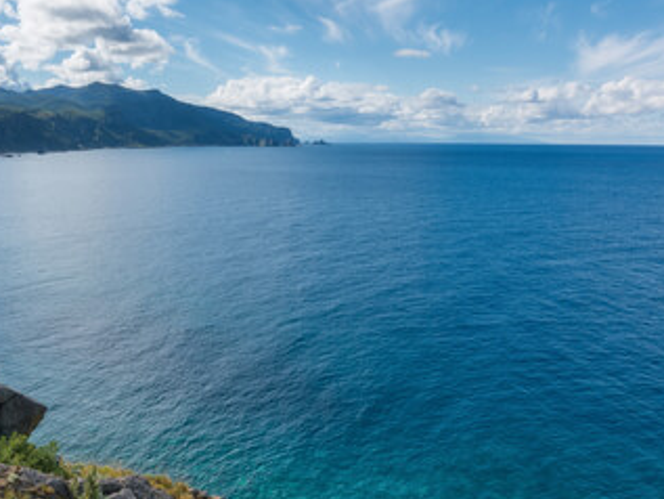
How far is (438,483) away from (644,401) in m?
21.5

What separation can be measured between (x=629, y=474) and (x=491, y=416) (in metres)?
9.55

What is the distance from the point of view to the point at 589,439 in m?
49.0

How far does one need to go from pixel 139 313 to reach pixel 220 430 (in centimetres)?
2585

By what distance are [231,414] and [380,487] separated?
12900 mm

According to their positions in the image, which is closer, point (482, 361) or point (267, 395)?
point (267, 395)

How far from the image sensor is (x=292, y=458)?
42503 millimetres

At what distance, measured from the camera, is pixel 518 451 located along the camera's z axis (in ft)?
154

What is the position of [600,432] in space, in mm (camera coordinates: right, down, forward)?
(18802, 14174, 49923)

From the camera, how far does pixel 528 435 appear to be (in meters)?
49.1

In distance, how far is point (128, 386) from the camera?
47674 mm

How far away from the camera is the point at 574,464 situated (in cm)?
4581

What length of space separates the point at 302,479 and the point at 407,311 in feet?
113

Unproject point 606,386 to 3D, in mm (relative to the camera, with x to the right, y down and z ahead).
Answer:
(21929, 12103, 56971)

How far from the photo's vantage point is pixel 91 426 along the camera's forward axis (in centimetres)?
4113

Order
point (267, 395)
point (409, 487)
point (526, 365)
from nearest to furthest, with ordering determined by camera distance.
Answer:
point (409, 487)
point (267, 395)
point (526, 365)

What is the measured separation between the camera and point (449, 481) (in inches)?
1701

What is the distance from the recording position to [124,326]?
60091 millimetres

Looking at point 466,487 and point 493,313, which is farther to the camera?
point 493,313

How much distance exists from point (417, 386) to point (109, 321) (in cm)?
3387

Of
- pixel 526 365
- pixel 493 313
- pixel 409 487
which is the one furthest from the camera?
pixel 493 313

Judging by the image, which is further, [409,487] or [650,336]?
[650,336]
